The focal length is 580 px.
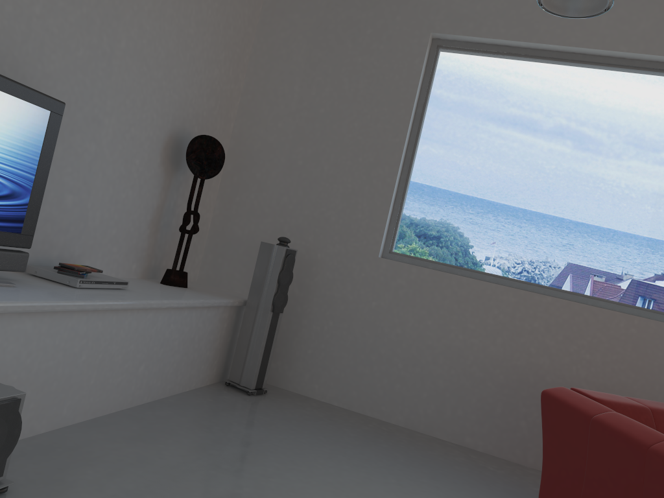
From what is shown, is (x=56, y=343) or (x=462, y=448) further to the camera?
(x=462, y=448)

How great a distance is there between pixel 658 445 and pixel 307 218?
2.95 m

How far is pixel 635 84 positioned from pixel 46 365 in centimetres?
418

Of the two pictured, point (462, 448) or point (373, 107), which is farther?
point (373, 107)

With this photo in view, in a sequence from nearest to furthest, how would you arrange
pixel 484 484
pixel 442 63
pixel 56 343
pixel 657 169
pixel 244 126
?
pixel 56 343, pixel 484 484, pixel 657 169, pixel 442 63, pixel 244 126

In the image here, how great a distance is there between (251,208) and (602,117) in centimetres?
278

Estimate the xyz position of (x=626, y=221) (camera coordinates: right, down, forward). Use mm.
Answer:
(2097, -196, 4092)

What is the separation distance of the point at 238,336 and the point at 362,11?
2.77 m

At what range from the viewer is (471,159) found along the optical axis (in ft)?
14.6

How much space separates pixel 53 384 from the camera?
2712mm

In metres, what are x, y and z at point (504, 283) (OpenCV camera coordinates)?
(1.28, 0.25, 4.27)

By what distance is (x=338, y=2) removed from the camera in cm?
474

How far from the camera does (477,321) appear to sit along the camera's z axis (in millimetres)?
4209

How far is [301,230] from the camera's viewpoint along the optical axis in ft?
15.3

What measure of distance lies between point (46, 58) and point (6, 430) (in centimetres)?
192

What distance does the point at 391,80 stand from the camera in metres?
4.55

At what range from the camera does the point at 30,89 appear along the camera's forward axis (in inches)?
105

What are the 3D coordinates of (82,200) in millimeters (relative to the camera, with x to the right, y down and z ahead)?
(-1502, -290, 3455)

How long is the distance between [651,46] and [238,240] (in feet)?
11.2

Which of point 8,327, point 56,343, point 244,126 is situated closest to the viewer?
point 8,327

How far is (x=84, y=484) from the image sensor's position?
7.61ft

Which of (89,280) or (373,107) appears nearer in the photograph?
(89,280)

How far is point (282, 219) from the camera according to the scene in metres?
4.73
